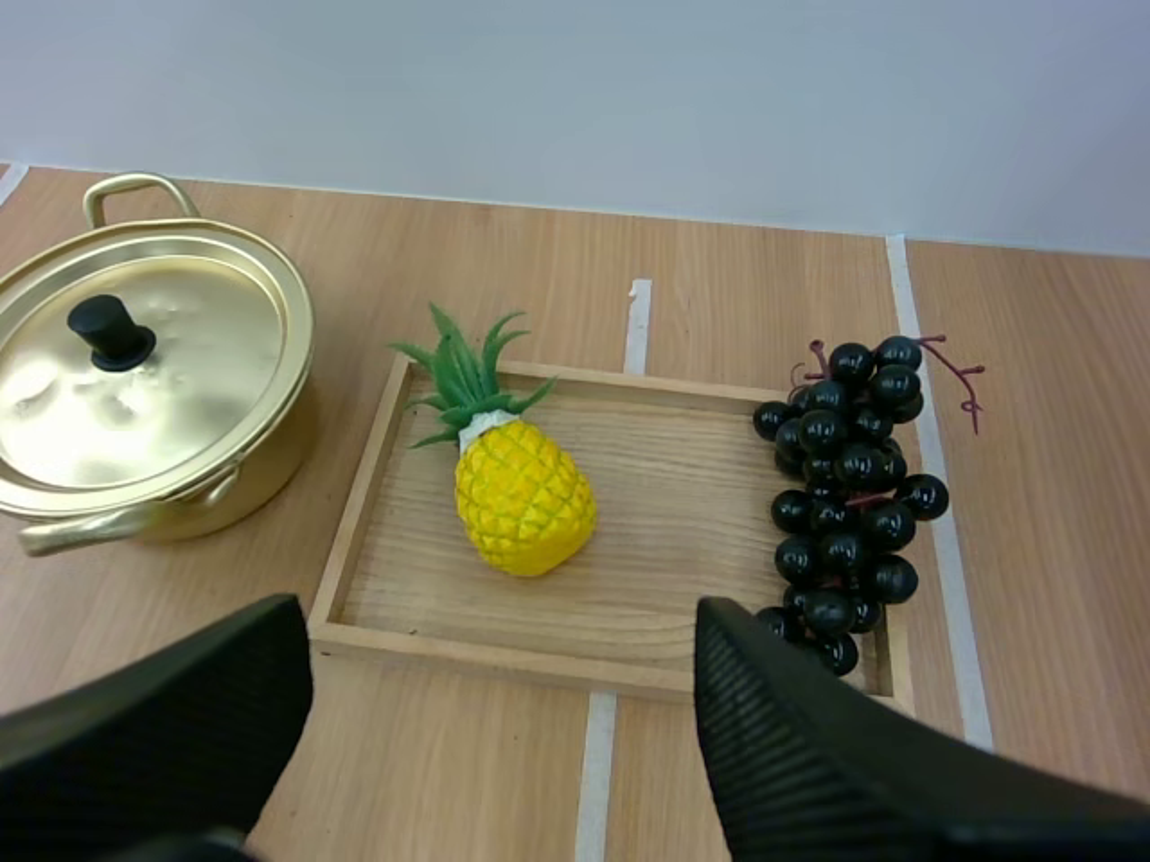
[INFO] estimated width of the black knob: 23 millimetres.
[INFO] Euclidean the pot located at x=157, y=408–the black knob located at x=101, y=322: 42 millimetres.
